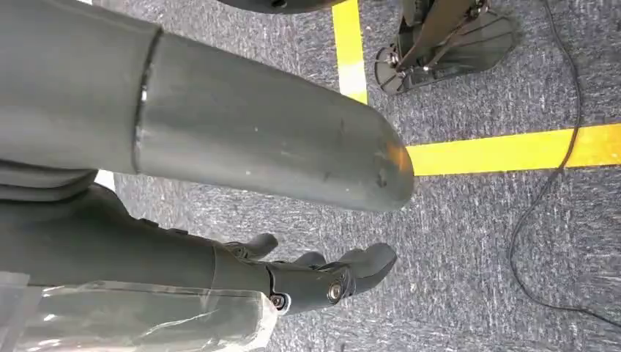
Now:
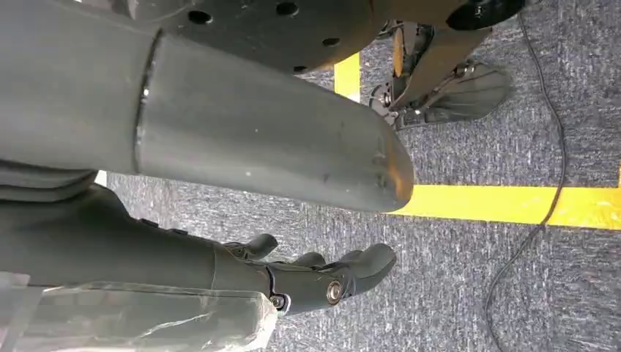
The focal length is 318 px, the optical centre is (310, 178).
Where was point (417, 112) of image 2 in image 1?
[425, 69]
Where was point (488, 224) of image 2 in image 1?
[506, 173]
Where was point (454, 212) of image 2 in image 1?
[470, 166]
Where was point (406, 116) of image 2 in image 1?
[414, 76]
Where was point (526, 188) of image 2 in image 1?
[542, 133]
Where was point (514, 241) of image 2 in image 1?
[533, 188]
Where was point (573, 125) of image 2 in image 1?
[587, 63]
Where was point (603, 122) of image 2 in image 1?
[617, 57]
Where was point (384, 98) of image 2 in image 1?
[391, 58]
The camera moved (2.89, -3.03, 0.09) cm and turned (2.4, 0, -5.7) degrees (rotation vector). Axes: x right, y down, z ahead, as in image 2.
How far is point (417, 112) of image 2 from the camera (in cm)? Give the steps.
Match in image 1: (425, 69)
Lens distortion: small
With the camera's turn undone = (425, 69) rotated by (-2.4, 0, 5.7) degrees = (433, 95)
Shift in y = 95 - 112 = -17 px
Pixels from centre = 95 - 178 = -83 px
Depth = (focal length * move down - pixels from centre * move ahead) / shift = (318 * (-3.03) - (-83) * 0.09) / (-17) = (-963.54 - (-7.47)) / (-17) = -956.07 / (-17) = 56.2 cm
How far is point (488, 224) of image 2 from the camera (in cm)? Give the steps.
Match in image 1: (506, 173)
Lens distortion: small
With the camera's turn undone = (506, 173) rotated by (-2.4, 0, 5.7) degrees = (505, 206)
Shift in y = 206 - 224 = -18 px
Pixels from centre = 206 - 178 = 28 px
Depth = (focal length * move down - pixels from centre * move ahead) / shift = (318 * (-3.03) - 28 * 0.09) / (-18) = (-963.54 - 2.52) / (-18) = -966.06 / (-18) = 53.7 cm
